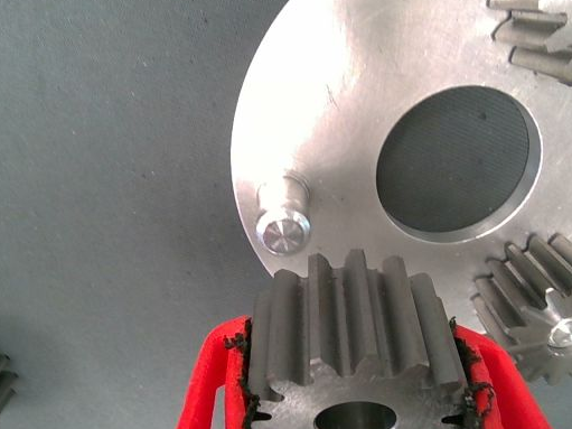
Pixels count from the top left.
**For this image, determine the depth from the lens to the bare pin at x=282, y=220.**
12.0 centimeters

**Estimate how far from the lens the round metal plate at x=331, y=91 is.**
12.0 centimeters

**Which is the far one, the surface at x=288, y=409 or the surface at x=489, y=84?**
the surface at x=489, y=84

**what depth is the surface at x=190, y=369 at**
17.9 centimeters

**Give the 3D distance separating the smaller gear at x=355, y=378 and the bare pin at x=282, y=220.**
5.6 centimeters

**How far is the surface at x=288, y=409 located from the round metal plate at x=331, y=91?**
8.2 centimeters

